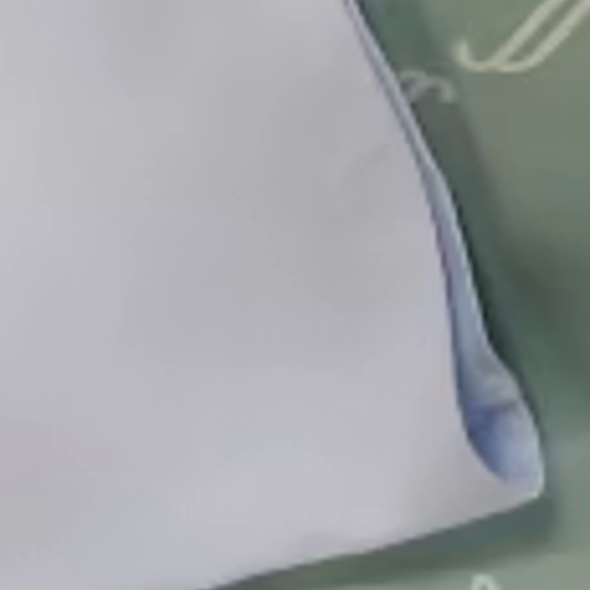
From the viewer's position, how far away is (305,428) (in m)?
0.25

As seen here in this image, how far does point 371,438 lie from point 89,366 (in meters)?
0.08

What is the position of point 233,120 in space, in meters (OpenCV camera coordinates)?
(-0.012, -0.034, 0.238)

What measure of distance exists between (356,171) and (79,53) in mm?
73

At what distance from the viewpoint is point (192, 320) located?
25.8 centimetres

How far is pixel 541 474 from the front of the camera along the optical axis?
21.3cm

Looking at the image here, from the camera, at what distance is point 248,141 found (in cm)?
23.7

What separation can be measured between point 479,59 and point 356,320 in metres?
0.06

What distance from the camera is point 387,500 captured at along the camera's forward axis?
23.6 cm

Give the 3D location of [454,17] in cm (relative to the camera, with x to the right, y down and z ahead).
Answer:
(2.7, -4.6, 20.5)

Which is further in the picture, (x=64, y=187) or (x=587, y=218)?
(x=64, y=187)

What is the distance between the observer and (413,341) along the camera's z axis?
22.4 cm

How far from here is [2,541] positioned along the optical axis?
0.32 meters

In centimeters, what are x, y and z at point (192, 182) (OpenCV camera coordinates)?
(-2.1, -2.3, 24.8)

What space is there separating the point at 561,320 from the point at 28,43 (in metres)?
0.14

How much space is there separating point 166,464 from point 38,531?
5.8 centimetres

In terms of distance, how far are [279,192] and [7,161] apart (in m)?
0.08

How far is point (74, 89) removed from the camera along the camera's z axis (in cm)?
26.2

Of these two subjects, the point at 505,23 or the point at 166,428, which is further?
the point at 166,428

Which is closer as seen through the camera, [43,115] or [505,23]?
[505,23]

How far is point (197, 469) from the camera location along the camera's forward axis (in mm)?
269
